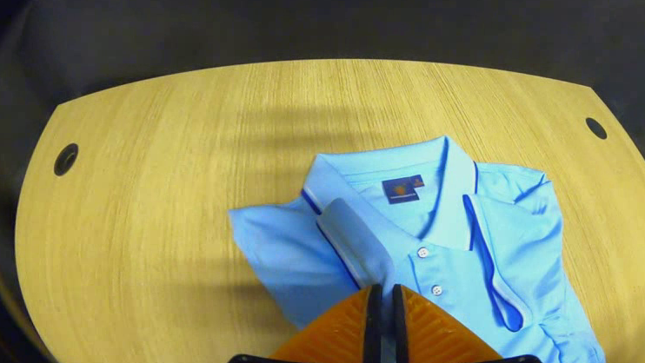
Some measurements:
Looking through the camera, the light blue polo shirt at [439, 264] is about 8.3 inches away.
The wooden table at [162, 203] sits 9.9 inches from the camera.
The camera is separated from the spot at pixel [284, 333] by 7.5 inches.
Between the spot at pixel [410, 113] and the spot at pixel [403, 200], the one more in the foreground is the spot at pixel [403, 200].
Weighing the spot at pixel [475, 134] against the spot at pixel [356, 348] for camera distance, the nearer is the spot at pixel [356, 348].
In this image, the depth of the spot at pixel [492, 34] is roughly 11.6 inches.
